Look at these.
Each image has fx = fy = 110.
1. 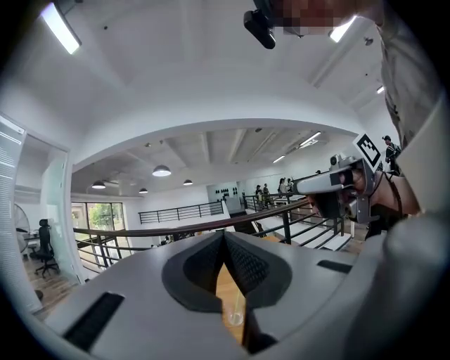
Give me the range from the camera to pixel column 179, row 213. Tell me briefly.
Approximately 6.75 m.
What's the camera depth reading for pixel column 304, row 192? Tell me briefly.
Maybe 0.15 m.
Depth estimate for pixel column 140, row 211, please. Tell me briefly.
Maybe 6.26 m.
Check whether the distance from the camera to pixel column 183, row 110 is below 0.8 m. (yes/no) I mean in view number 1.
no
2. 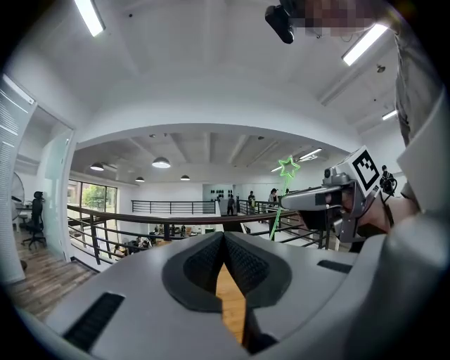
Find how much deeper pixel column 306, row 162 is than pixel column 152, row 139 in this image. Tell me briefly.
Close to 1.83 m.
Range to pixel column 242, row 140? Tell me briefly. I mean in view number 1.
Looks like 4.61 m.
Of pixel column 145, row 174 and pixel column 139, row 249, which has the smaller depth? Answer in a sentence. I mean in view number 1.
I'd say pixel column 139, row 249.
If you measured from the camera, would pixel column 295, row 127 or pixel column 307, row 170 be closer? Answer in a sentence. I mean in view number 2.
Pixel column 295, row 127 is nearer the lens.
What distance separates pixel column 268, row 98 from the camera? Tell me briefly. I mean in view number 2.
Roughly 1.48 m.
